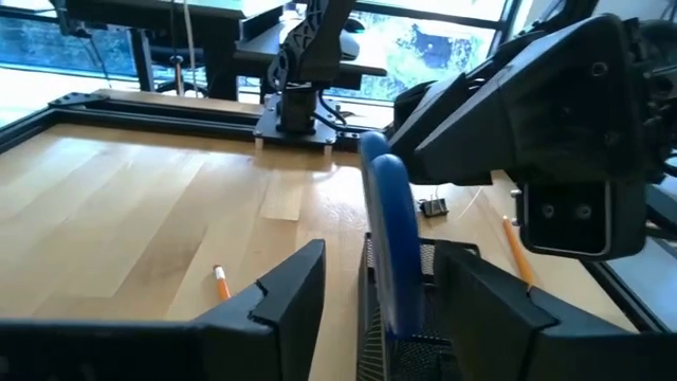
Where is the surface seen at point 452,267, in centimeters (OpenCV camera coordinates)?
(2.8, 1.8, 8.7)

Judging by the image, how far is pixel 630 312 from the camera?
33.2 centimetres

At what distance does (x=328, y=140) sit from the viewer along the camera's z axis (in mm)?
545

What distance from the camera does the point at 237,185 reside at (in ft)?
1.470

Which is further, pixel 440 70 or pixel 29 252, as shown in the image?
pixel 440 70

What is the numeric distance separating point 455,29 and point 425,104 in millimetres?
3331

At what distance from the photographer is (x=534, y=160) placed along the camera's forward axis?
13.1cm

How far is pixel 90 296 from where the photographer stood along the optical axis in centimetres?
27.8

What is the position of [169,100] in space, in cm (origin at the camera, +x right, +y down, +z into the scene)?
(-31.8, -17.5, 63.1)

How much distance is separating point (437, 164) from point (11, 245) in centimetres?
39.1

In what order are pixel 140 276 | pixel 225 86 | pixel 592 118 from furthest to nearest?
pixel 225 86
pixel 140 276
pixel 592 118

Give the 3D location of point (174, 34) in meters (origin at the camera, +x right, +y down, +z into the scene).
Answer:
(-0.379, -0.362, 0.768)

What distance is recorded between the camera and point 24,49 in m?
2.585

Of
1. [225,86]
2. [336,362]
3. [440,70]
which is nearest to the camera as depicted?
[336,362]

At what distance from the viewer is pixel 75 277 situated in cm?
29.2

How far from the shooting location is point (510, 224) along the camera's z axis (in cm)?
43.8

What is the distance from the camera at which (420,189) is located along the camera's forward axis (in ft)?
1.622

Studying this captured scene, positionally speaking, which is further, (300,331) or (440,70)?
(440,70)

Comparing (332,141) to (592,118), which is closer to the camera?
(592,118)

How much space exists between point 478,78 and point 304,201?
294mm

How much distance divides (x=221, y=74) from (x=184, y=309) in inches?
27.14

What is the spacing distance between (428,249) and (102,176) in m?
0.400

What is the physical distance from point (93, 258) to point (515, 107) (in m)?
0.360
